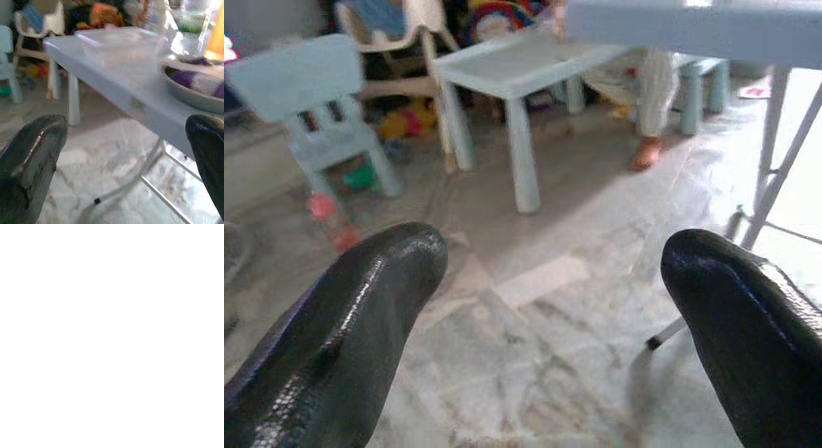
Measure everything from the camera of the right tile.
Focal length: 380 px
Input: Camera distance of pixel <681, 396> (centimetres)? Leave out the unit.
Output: 81.2
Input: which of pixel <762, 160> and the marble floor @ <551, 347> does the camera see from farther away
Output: marble floor @ <551, 347>
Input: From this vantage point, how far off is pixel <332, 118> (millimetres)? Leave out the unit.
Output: 1300
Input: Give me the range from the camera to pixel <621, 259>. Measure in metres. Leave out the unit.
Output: 1.118
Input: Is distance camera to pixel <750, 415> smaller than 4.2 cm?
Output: No.
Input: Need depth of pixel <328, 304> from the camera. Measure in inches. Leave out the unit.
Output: 2.5
